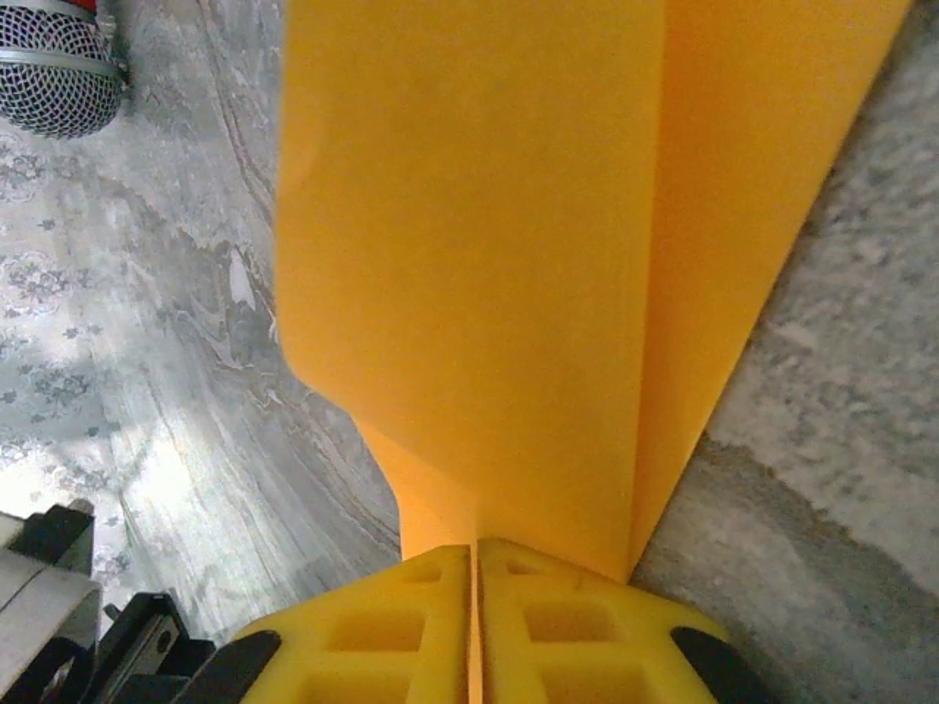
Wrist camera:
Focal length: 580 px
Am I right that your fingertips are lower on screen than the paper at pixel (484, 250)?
Yes.
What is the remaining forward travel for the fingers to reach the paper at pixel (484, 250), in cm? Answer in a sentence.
Counting only the direction the gripper points, the paper at pixel (484, 250) is ahead of the jaw tips by 1.1 cm.
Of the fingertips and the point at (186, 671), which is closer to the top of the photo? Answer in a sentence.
The fingertips are closer to the top edge than the point at (186, 671).
